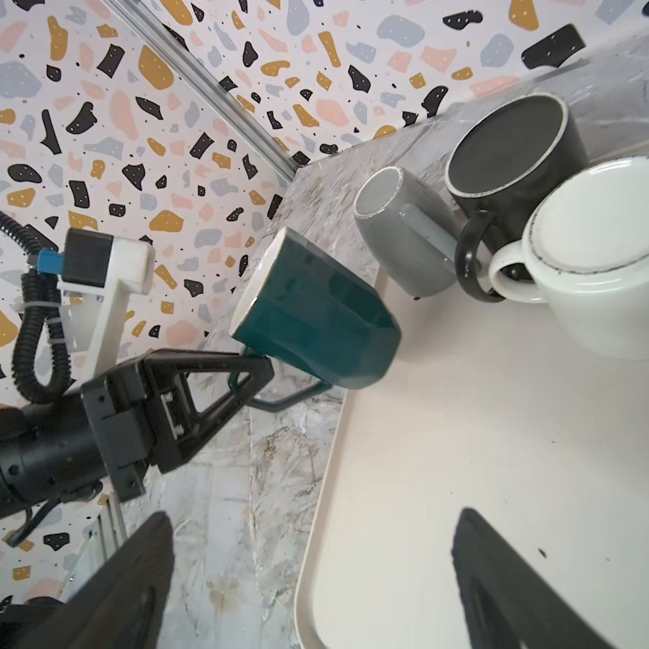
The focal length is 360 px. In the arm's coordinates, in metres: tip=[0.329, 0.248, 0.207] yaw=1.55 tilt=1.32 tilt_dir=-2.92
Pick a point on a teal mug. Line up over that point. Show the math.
Teal mug: at (312, 318)
Where the gripper would land: (554, 617)
Error right in the picture ~ -0.051 m
Error up in the picture ~ 0.141 m
Picture right, in the arm's axes = (cos(yaw), sin(yaw)) = (cos(1.55), sin(1.55)) = (0.021, 1.000)
Picture up, in the arm's axes = (-sin(yaw), cos(yaw)) = (-1.000, 0.021)
Move = error right * picture right + error up * picture up = -0.051 * (0.021, 1.000) + 0.141 * (-1.000, 0.021) = (-0.142, -0.048) m
Target = tip + move = (0.329, 0.248) + (-0.142, -0.048) = (0.187, 0.200) m
Length of the move = sqrt((-0.142)**2 + (-0.048)**2) = 0.150 m
Lined up before the move (within 0.02 m)? 0.150 >= 0.02, so no
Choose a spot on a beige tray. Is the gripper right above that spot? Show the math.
Beige tray: at (622, 465)
Where the gripper would land: (554, 617)
Error right in the picture ~ 0.062 m
Error up in the picture ~ 0.058 m
Picture right, in the arm's axes = (cos(yaw), sin(yaw)) = (cos(1.55), sin(1.55)) = (0.021, 1.000)
Picture up, in the arm's axes = (-sin(yaw), cos(yaw)) = (-1.000, 0.021)
Move = error right * picture right + error up * picture up = 0.062 * (0.021, 1.000) + 0.058 * (-1.000, 0.021) = (-0.057, 0.063) m
Target = tip + move = (0.329, 0.248) + (-0.057, 0.063) = (0.272, 0.311) m
Length of the move = sqrt((-0.057)**2 + 0.063**2) = 0.085 m
Lined up (within 0.02 m)? 0.085 >= 0.02, so no
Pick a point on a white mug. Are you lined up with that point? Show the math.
White mug: at (622, 249)
Where the gripper would land: (554, 617)
Error right in the picture ~ 0.108 m
Error up in the picture ~ 0.117 m
Picture right, in the arm's axes = (cos(yaw), sin(yaw)) = (cos(1.55), sin(1.55)) = (0.021, 1.000)
Picture up, in the arm's axes = (-sin(yaw), cos(yaw)) = (-1.000, 0.021)
Move = error right * picture right + error up * picture up = 0.108 * (0.021, 1.000) + 0.117 * (-1.000, 0.021) = (-0.115, 0.110) m
Target = tip + move = (0.329, 0.248) + (-0.115, 0.110) = (0.214, 0.358) m
Length of the move = sqrt((-0.115)**2 + 0.110**2) = 0.159 m
Lined up (within 0.02 m)? 0.159 >= 0.02, so no
